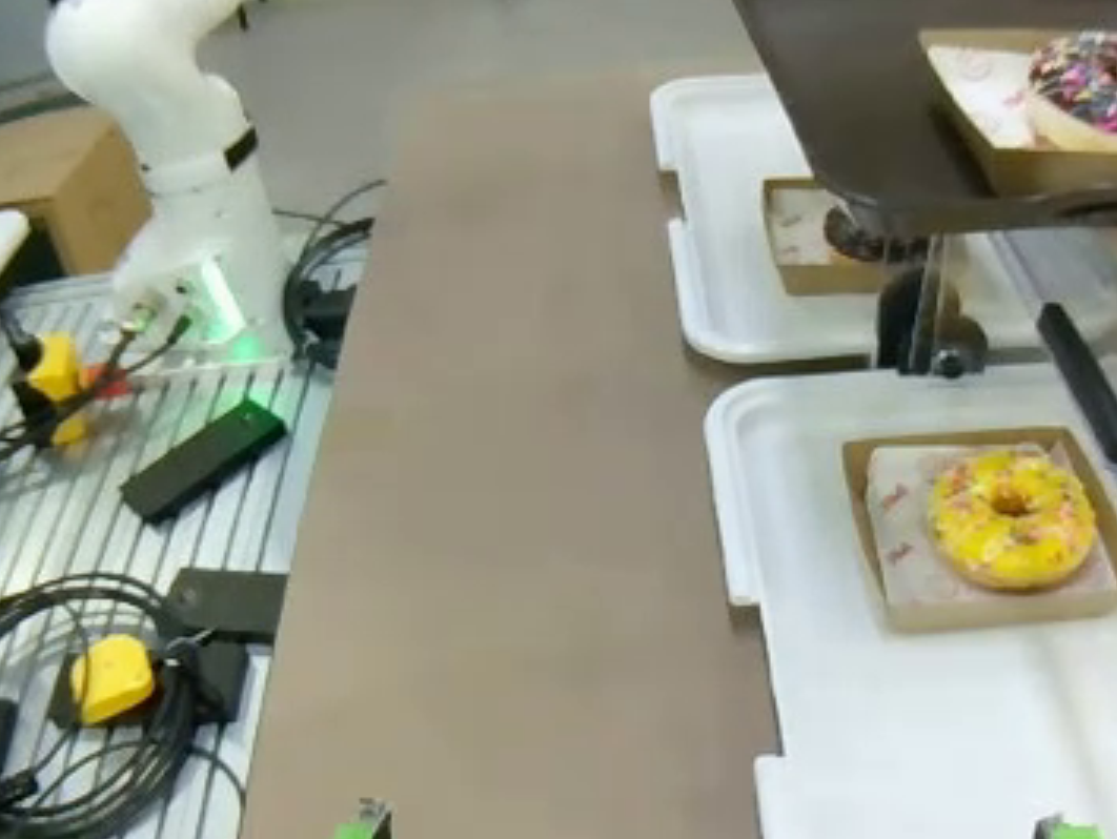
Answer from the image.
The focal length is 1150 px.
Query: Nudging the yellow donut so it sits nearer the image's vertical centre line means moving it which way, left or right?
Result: Left.
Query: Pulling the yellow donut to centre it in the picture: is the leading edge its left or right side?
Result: Left.
